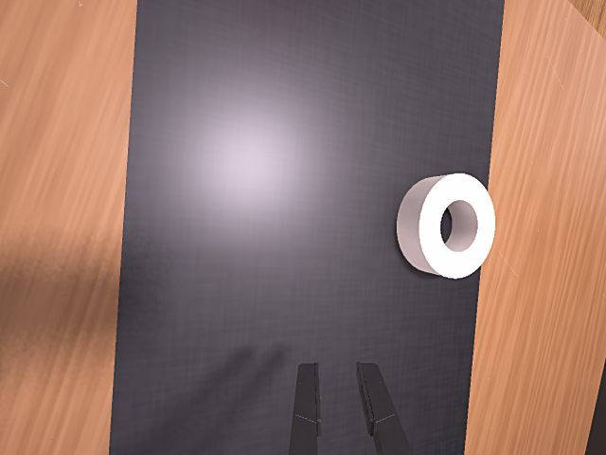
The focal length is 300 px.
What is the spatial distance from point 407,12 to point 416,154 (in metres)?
0.085

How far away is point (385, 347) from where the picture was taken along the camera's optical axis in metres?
0.185

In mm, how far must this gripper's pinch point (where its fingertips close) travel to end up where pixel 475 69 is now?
214

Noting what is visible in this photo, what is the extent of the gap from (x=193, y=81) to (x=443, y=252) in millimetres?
160

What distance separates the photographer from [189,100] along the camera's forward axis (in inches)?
5.32

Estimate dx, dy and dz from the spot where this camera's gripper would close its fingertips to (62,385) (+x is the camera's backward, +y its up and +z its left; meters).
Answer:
(-0.015, -0.014, 0.112)

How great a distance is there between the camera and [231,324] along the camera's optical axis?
0.483 feet

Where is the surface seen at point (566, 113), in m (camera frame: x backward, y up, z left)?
(-0.247, 0.095, -0.219)

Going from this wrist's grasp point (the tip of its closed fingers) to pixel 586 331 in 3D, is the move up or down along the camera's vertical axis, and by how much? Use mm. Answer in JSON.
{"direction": "down", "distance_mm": 45}

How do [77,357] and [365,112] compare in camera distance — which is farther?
[365,112]

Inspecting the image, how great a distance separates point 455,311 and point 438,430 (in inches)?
3.30

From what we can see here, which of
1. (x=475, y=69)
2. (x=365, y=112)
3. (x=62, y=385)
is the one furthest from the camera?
(x=475, y=69)

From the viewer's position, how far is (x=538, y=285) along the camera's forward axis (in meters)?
0.243

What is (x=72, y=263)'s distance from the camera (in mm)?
122

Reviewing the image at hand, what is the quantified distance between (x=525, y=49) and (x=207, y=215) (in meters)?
0.262

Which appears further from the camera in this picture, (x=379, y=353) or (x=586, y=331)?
(x=586, y=331)

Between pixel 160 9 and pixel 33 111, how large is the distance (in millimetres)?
67

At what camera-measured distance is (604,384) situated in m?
0.463

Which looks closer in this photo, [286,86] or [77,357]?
[77,357]

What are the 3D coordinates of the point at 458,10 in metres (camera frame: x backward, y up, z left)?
(-0.195, 0.142, -0.102)

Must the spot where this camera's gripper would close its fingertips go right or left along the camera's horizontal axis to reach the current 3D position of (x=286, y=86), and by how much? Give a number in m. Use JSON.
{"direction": "left", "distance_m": 0.021}

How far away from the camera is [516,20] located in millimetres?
218

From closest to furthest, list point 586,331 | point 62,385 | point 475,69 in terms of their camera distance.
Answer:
1. point 62,385
2. point 475,69
3. point 586,331

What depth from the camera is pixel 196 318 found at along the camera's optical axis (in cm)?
14.1

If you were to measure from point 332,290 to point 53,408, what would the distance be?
13.4 centimetres

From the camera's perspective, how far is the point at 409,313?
19.1cm

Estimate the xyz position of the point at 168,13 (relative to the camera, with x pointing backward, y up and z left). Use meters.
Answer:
(-0.130, 0.094, 0.059)
